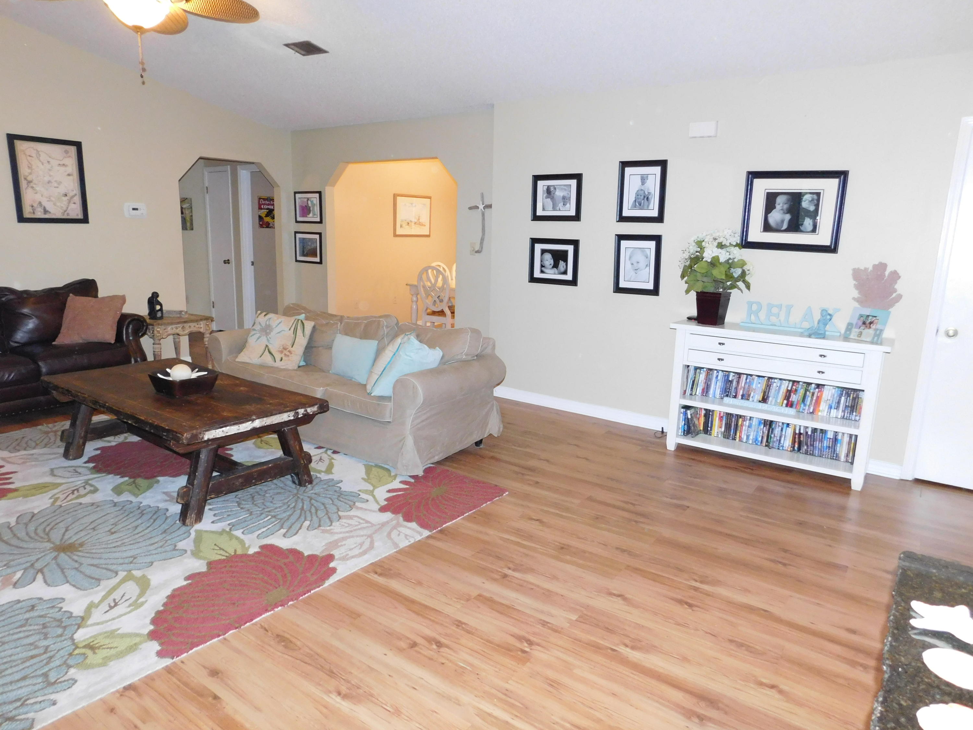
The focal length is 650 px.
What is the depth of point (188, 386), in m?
3.669
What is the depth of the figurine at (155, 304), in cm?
597.6
